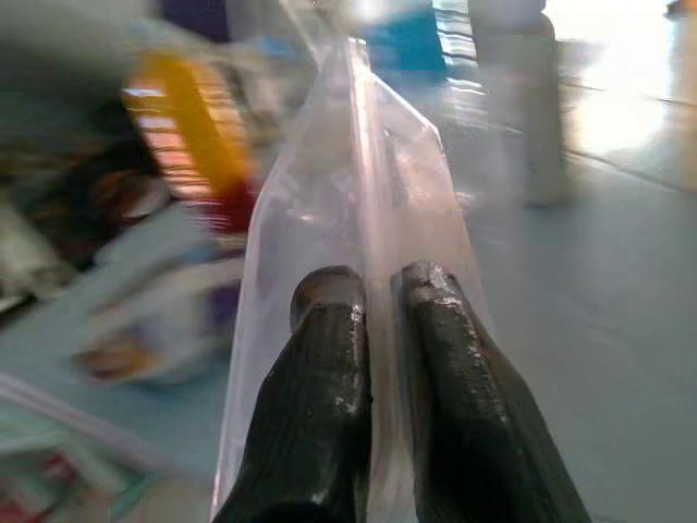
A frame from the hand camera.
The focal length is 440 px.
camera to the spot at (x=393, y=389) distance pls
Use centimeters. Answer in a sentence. In this image, the depth of the spot at (x=393, y=389) is roughly 7.7 centimeters.
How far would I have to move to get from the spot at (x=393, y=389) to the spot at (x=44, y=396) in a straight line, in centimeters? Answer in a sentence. The actual distance between the spot at (x=393, y=389) and the spot at (x=44, y=396) is close to 37.2 centimeters.
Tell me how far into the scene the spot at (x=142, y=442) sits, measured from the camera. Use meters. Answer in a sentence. From where the picture was taken, the spot at (x=142, y=442) is about 0.254 meters away.
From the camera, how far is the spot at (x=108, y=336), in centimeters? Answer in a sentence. From where the picture was taken, the spot at (x=108, y=336) is about 30.9 centimeters away.
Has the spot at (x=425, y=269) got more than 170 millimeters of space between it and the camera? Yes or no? No.
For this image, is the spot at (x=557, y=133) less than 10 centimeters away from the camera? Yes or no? No.
